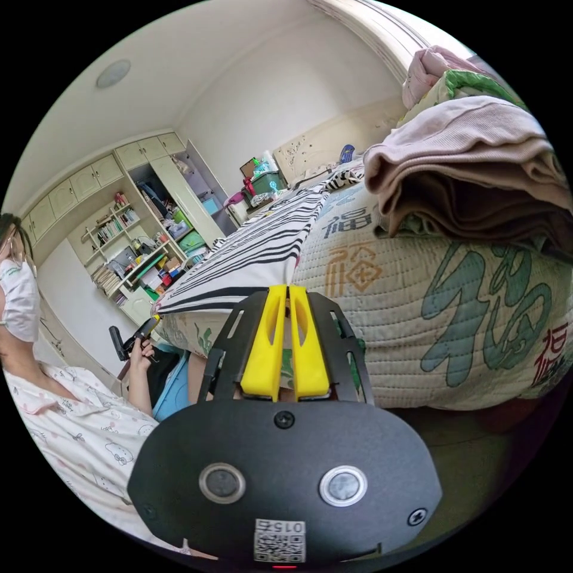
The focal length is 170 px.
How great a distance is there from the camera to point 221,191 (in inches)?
149.47

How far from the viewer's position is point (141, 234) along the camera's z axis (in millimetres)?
3045

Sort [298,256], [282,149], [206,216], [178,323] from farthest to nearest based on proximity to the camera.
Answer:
[206,216], [282,149], [178,323], [298,256]

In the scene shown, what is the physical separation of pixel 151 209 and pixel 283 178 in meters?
2.939

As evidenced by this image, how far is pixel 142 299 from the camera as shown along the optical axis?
100.01 inches

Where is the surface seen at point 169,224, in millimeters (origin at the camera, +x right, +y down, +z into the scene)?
(-2680, -1530, 3107)

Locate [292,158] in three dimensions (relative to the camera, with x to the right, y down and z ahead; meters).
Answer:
(0.106, -2.654, 2.753)

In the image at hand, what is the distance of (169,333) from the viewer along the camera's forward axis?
28.82 inches

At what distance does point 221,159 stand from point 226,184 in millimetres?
677

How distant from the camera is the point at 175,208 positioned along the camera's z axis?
319.9 cm

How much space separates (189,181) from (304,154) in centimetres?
302.0

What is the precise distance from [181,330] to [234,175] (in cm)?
420.4

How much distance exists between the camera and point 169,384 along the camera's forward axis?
2.540 feet

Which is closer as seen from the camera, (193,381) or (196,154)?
(193,381)

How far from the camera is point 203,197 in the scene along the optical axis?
3791 mm

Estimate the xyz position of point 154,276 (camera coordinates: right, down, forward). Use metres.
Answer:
(-2.952, -0.329, 3.060)

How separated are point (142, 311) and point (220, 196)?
3402 mm

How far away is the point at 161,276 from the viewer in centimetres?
322.7

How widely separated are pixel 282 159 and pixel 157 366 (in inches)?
151.66

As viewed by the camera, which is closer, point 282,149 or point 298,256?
point 298,256

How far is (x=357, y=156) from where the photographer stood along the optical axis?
213.4 centimetres

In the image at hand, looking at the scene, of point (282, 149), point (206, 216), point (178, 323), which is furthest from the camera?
point (206, 216)
